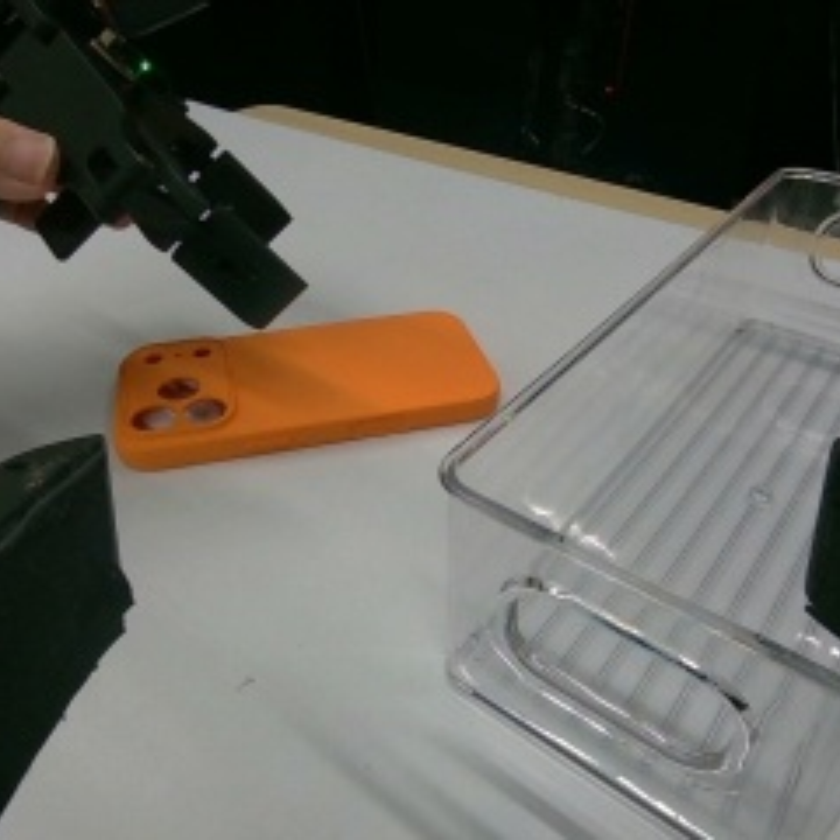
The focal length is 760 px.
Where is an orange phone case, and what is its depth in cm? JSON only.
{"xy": [306, 386], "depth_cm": 30.4}
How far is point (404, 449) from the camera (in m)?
0.290
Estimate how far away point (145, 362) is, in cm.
31.9
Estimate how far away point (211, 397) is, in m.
0.296
